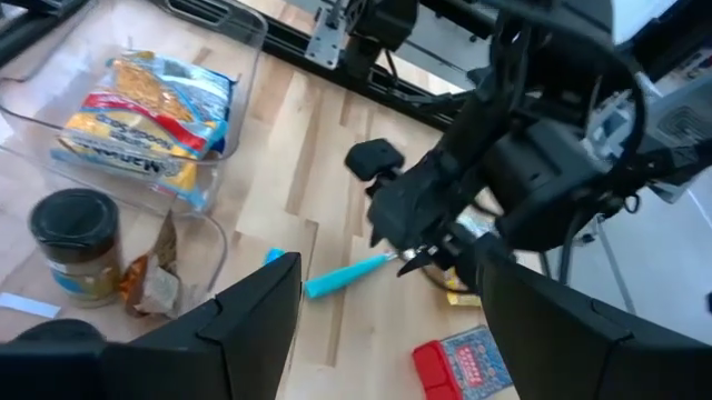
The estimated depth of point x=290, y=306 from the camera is 9.4 centimetres.
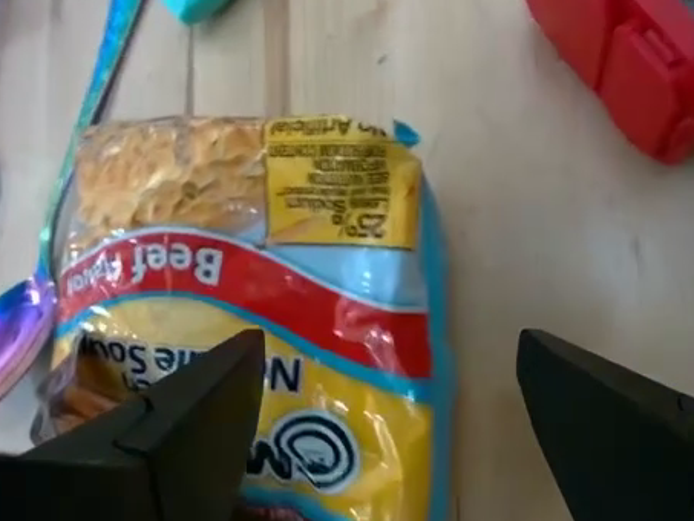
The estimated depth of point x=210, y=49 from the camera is 19.3 centimetres.
